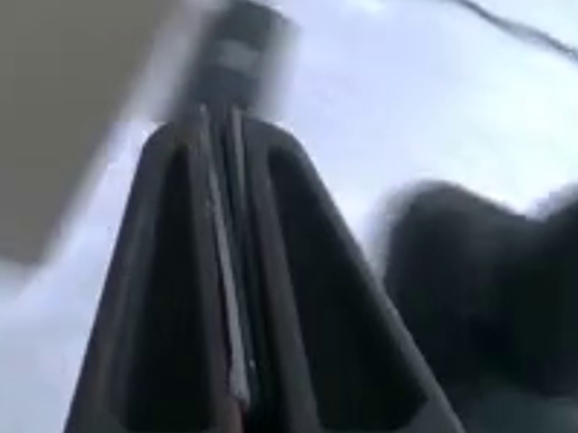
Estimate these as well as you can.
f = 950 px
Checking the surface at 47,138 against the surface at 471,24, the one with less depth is the surface at 47,138.
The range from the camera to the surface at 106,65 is 0.44 m.
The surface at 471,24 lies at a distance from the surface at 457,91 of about 0.14 m.
